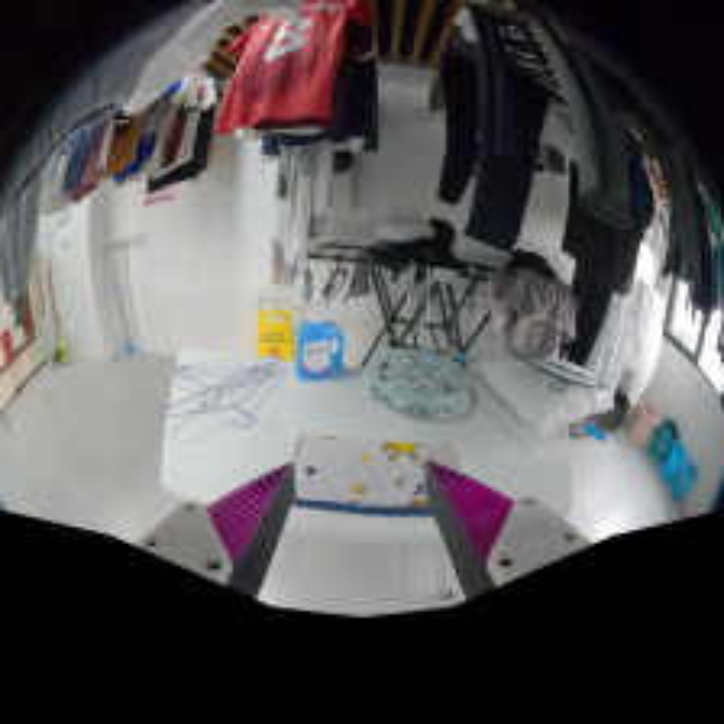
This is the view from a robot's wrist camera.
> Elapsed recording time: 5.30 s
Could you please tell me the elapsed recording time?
5.30 s
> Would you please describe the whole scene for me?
This is a white-tiled room with many garments hanging overhead, including a red shirt and several dark trousers. A white table in the middle holds a blue bottle, some hangers and a round pale blue-green item. Behind it are a black folding rack and a yellow floor sign.
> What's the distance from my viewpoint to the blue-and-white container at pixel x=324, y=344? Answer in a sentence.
From where the picture was taken, the blue-and-white container at pixel x=324, y=344 is about 83.5 cm away.
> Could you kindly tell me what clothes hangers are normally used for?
They are used to hang up clothes for drying or storage.
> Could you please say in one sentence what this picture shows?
It shows a gripper holding a folded patterned cloth over a white table in a laundry-drying area.
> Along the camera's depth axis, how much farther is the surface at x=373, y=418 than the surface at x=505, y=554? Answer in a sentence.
Compared with the surface at x=505, y=554, the surface at x=373, y=418 is farther from the lens by 67.7 cm.
